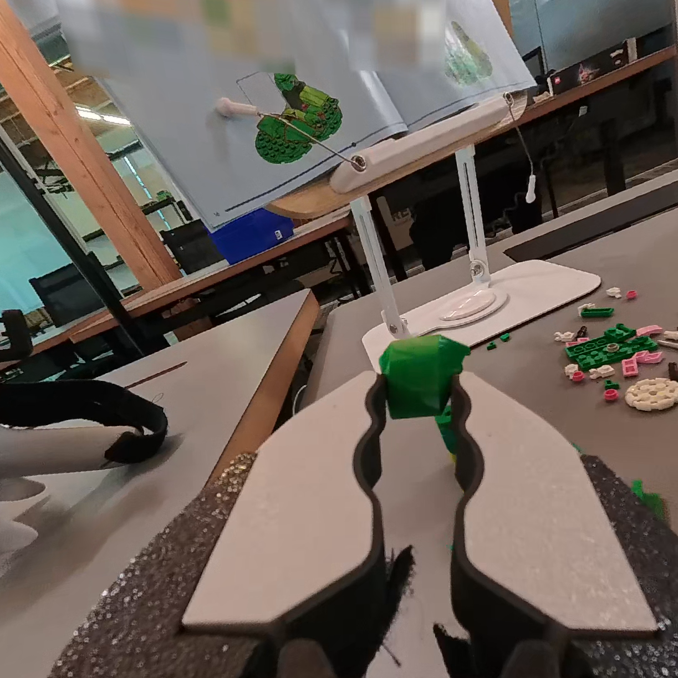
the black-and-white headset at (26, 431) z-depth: 31.5 cm
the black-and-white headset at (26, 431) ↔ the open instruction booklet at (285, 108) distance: 27.1 cm
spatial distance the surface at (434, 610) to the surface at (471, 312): 31.3 cm
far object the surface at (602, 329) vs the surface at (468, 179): the surface at (468, 179)
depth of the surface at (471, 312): 43.3 cm
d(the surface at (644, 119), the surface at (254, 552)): 465.0 cm
